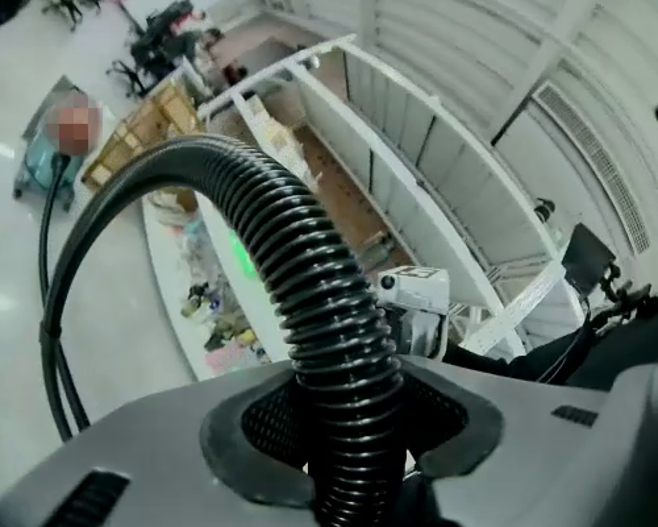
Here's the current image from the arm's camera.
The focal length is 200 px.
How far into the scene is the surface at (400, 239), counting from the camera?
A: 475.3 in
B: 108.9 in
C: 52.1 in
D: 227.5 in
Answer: C
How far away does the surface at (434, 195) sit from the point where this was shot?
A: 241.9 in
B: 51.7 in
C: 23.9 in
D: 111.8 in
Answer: B
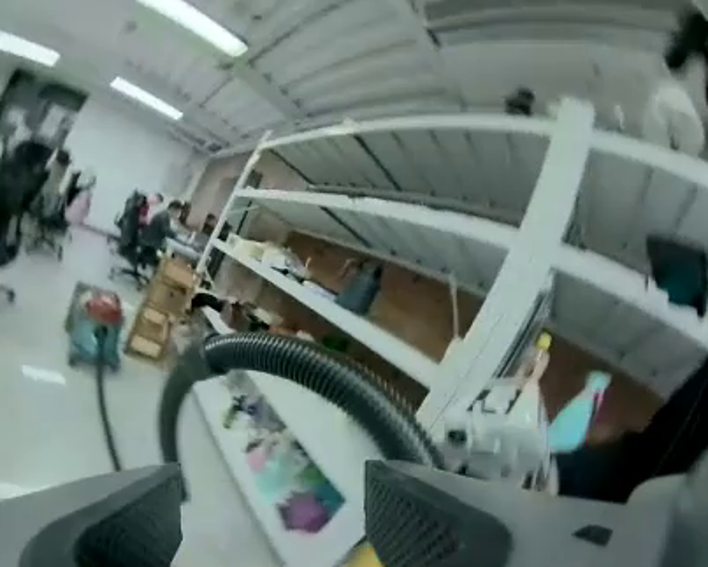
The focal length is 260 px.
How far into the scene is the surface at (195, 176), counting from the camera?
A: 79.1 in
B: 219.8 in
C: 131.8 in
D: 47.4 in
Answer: B
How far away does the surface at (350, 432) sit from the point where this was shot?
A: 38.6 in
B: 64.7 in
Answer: A
